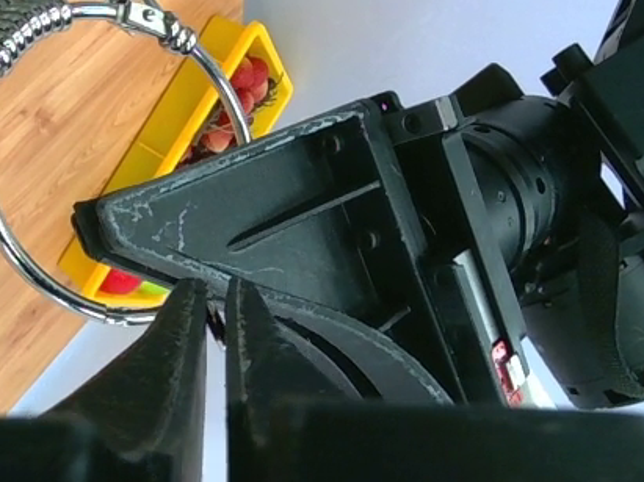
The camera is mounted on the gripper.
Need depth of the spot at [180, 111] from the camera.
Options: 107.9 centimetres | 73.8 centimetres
73.8 centimetres
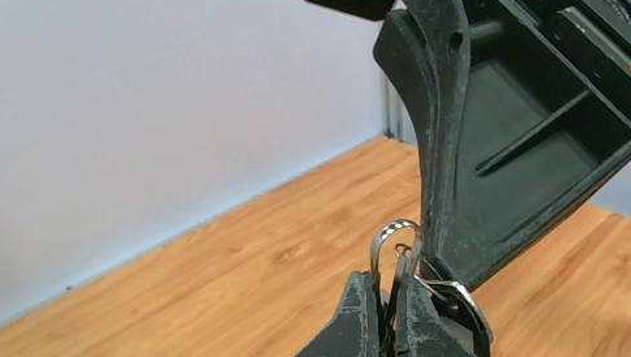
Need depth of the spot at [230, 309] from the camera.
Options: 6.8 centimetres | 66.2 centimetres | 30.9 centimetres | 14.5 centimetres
66.2 centimetres
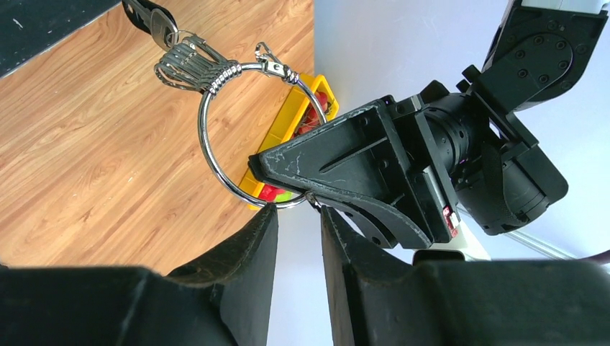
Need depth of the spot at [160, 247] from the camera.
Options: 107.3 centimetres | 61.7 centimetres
61.7 centimetres
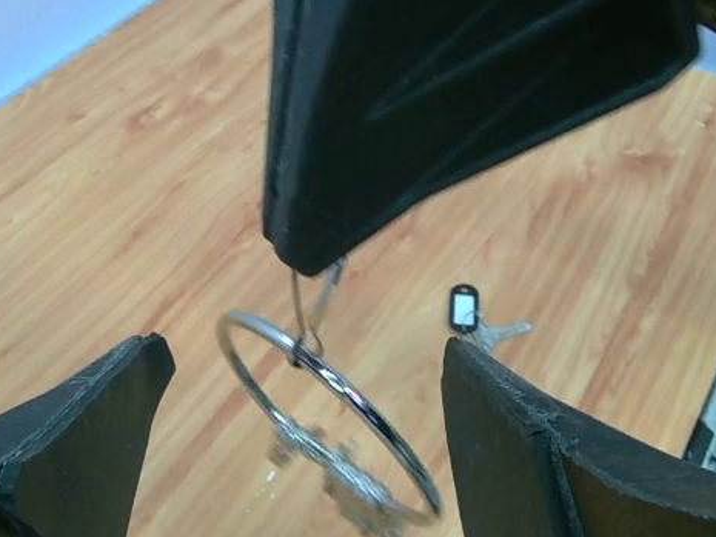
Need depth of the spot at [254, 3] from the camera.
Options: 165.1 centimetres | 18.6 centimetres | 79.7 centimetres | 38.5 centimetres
79.7 centimetres
